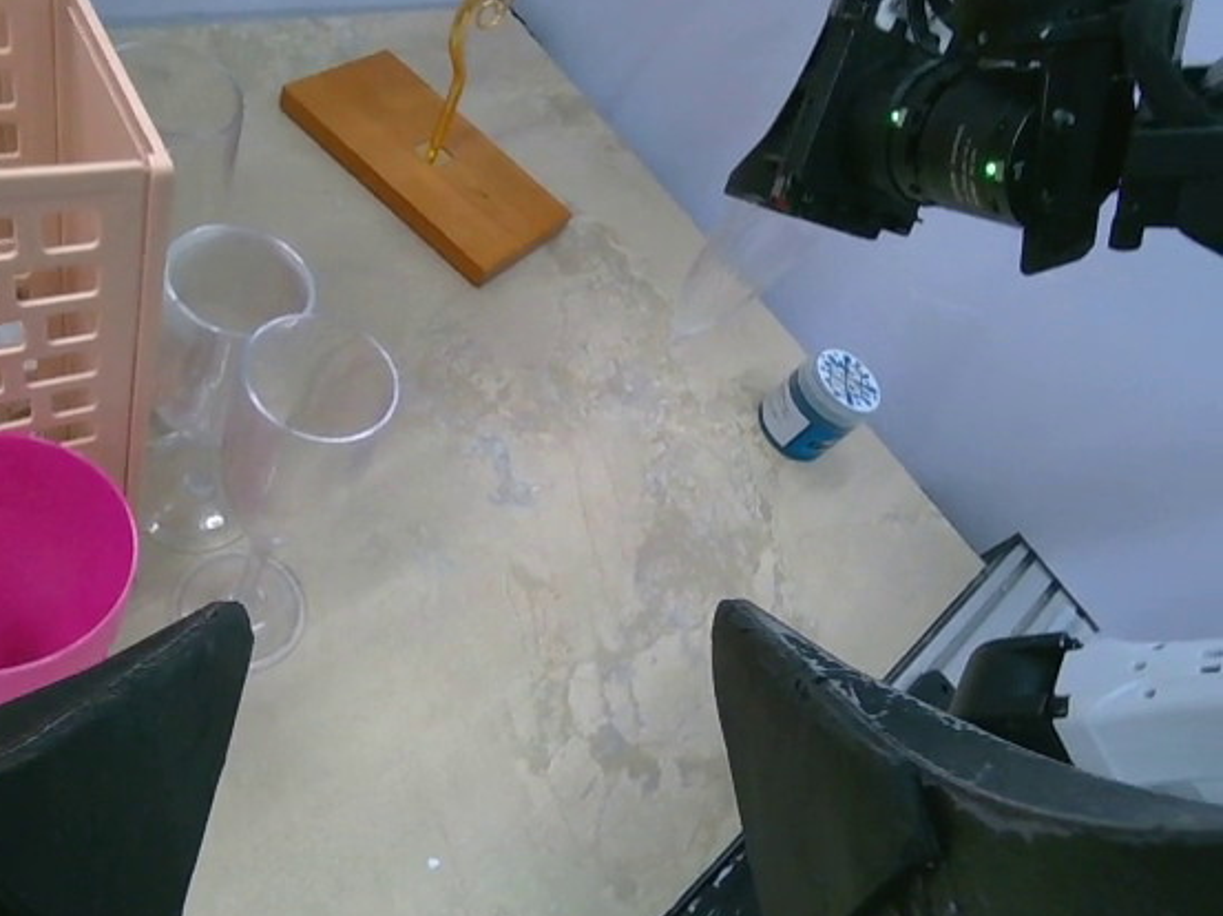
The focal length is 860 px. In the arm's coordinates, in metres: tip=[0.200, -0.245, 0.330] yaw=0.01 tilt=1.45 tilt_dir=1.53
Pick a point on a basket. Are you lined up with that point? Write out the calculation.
Basket: at (16, 129)
Where the gripper would land if it went straight down: (241, 899)
Offset right in the image ≈ -0.137 m
Offset up in the image ≈ 0.193 m
Image right, in the arm's axes = (cos(yaw), sin(yaw)) = (cos(0.01), sin(0.01)) = (1.000, 0.010)
Image up, in the arm's axes = (-sin(yaw), cos(yaw)) = (-0.010, 1.000)
Move = offset right × image right + offset up × image up = -0.137 × (1.000, 0.010) + 0.193 × (-0.010, 1.000) = (-0.139, 0.192) m
Goal = tip + move = (0.200, -0.245) + (-0.139, 0.192) = (0.061, -0.053) m
Length of the move = √((-0.139)² + 0.192²) = 0.237 m
Lined up (within 0.02 m)? 0.237 ≥ 0.02, so no
